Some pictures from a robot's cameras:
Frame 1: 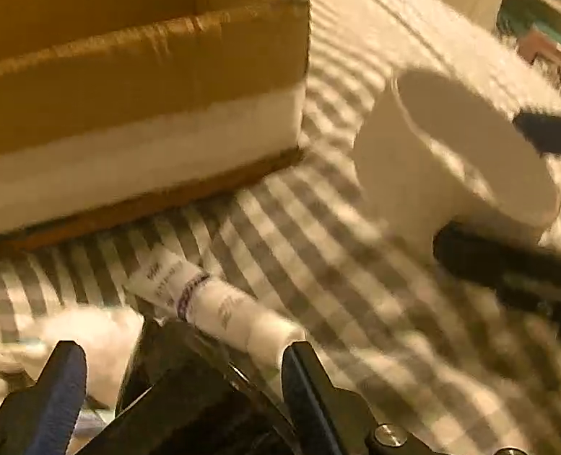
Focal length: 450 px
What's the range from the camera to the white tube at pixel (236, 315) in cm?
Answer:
approx. 18.9cm
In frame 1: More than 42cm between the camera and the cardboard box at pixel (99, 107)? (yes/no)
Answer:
no
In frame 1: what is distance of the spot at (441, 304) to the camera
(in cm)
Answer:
approx. 17.4cm
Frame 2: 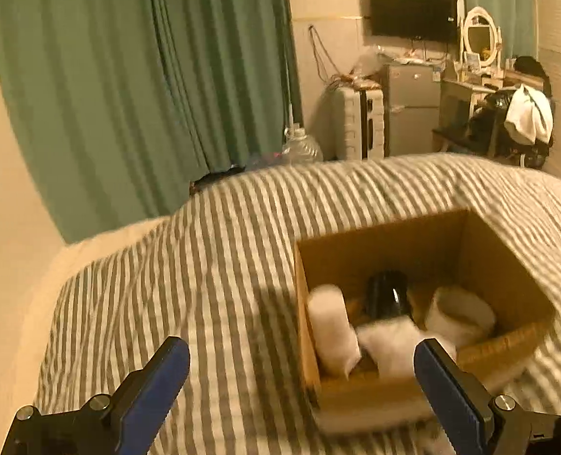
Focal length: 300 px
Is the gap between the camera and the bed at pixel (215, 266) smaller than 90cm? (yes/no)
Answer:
yes
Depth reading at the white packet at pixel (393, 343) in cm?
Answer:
approx. 25.3cm
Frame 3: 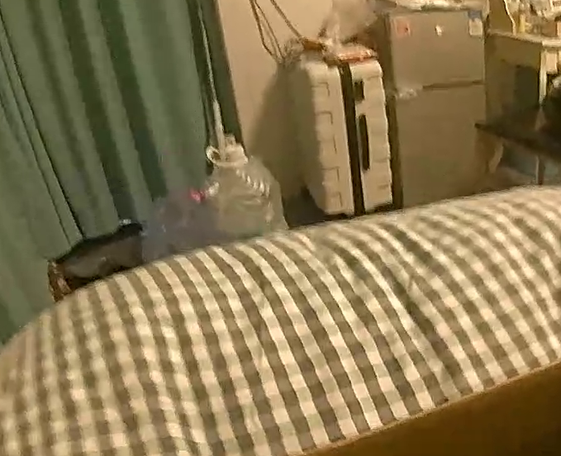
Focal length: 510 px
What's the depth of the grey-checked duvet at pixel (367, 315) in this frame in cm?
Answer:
approx. 35.1cm
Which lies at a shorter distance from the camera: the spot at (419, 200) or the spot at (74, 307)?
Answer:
the spot at (74, 307)
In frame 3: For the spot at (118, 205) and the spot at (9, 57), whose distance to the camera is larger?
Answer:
the spot at (118, 205)
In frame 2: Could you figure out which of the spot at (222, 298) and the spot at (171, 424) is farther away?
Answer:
the spot at (222, 298)
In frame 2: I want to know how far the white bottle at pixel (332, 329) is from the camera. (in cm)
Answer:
approx. 24.7cm
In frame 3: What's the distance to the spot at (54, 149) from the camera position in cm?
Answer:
approx. 197.6cm
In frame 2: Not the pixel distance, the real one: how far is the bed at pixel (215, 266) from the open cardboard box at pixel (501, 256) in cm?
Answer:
approx. 34.2cm
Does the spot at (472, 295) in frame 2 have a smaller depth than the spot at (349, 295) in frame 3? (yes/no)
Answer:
yes
